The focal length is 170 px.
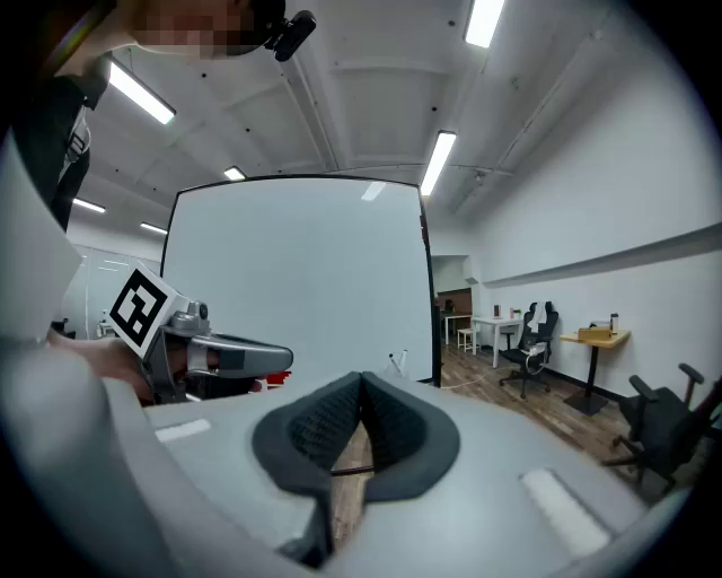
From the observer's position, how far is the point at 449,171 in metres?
2.30

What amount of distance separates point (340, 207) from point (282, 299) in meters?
0.43

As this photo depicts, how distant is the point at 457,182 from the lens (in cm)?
257.2

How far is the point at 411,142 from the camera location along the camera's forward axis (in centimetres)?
202.8

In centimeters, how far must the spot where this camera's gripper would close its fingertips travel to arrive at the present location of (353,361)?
55.4

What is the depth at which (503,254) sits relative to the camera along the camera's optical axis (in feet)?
8.19

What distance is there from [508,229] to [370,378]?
11.285 ft

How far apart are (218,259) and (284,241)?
0.941 feet

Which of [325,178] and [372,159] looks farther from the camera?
[372,159]

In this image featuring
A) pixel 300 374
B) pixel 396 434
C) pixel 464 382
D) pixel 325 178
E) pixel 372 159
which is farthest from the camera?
pixel 372 159

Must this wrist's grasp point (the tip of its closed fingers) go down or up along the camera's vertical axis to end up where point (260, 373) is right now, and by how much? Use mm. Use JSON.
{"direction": "down", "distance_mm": 33}

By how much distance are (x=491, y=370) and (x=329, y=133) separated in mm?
4272

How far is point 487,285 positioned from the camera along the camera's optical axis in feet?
10.33

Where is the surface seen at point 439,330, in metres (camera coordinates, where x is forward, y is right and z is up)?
(0.681, 0.327, -0.185)

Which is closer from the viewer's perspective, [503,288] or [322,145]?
[322,145]

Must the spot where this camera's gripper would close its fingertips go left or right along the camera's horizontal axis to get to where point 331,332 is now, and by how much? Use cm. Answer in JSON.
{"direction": "left", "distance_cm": 10.9}

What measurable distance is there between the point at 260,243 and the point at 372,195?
508 millimetres

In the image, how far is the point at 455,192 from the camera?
289.4cm

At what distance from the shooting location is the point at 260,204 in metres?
0.60

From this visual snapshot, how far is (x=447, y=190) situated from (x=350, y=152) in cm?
194.8

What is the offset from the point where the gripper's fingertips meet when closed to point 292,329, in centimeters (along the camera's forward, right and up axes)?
(47.7, -24.8, -10.0)

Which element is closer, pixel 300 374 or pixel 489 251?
pixel 300 374

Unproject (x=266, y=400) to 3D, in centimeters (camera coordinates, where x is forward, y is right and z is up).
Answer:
(6.5, -4.5, -5.3)

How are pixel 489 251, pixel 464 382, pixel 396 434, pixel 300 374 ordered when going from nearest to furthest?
1. pixel 396 434
2. pixel 300 374
3. pixel 464 382
4. pixel 489 251

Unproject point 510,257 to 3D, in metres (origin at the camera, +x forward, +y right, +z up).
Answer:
(2.333, 2.501, 0.491)

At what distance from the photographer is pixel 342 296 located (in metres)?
0.63

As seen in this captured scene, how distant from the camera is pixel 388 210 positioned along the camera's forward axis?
0.70 m
